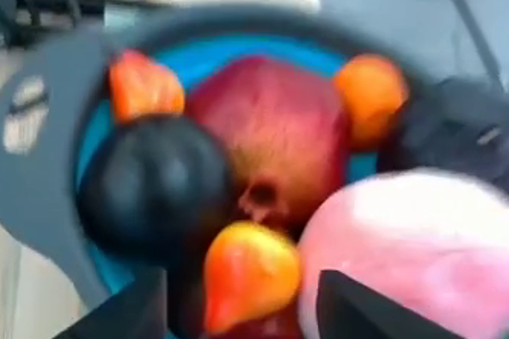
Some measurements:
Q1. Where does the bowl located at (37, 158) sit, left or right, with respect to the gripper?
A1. The bowl located at (37, 158)? left.

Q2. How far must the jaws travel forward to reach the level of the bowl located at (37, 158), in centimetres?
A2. Approximately 6.1 centimetres.

